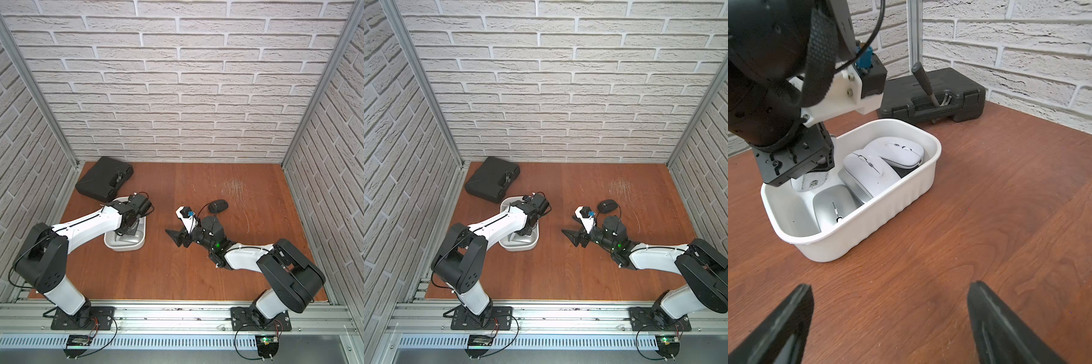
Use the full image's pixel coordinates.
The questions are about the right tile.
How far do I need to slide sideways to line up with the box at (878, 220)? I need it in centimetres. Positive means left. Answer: +1.9
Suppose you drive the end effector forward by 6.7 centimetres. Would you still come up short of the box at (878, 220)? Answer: yep
